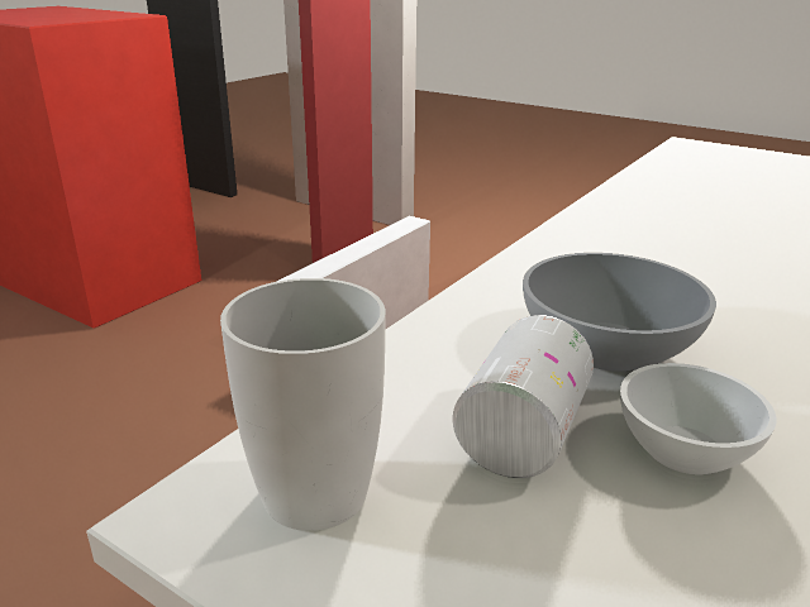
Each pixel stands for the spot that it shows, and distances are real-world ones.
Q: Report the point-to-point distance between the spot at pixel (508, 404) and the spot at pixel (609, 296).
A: about 27.0 cm
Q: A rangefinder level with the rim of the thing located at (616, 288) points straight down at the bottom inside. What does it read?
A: about 5.5 cm
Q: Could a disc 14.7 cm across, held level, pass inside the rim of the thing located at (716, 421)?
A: no
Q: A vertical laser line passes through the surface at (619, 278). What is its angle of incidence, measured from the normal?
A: about 64°
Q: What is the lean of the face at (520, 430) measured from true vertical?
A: about 0°
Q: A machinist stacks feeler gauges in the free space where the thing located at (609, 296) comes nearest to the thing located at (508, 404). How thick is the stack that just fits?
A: about 1.9 cm
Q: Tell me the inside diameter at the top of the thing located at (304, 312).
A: about 8.7 cm
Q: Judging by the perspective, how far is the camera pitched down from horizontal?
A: about 27°
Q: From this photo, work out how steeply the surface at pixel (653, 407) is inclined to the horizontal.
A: about 54°
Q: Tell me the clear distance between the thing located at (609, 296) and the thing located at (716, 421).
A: about 1.6 cm
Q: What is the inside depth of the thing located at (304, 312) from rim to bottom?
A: about 12.8 cm
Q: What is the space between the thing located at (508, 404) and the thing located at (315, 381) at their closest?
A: about 5.5 cm
